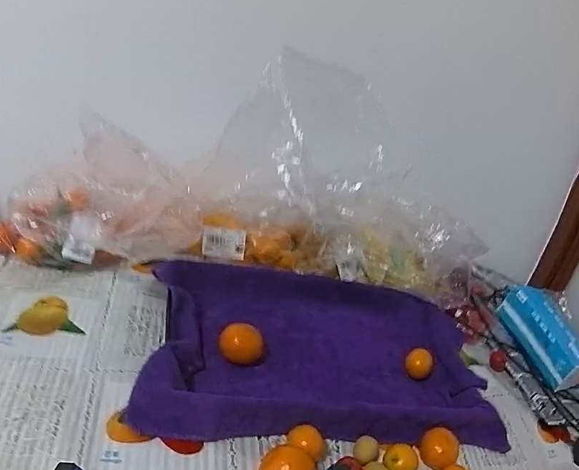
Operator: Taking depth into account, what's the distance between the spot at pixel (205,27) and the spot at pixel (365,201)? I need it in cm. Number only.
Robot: 30.5
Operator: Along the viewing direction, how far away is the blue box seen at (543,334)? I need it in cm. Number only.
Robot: 54.6
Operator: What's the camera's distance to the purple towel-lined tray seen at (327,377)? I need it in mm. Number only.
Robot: 428
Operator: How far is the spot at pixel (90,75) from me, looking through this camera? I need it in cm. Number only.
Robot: 53.8
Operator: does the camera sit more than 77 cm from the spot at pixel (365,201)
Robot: no
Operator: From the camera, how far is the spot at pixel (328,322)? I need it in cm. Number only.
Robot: 51.3
